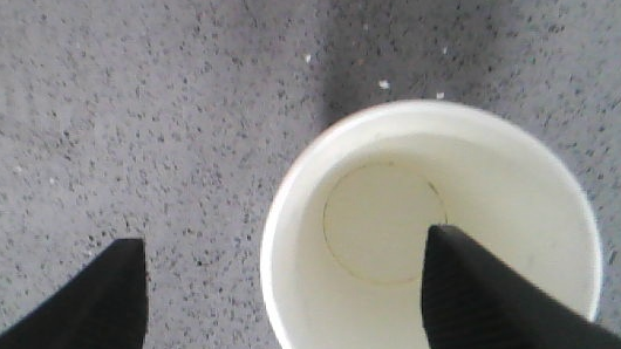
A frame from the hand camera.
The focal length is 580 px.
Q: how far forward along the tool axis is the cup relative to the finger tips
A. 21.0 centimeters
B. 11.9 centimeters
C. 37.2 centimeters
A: B
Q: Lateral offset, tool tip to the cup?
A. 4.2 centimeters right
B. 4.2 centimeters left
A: A
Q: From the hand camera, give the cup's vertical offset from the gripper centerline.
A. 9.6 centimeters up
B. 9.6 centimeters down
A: B
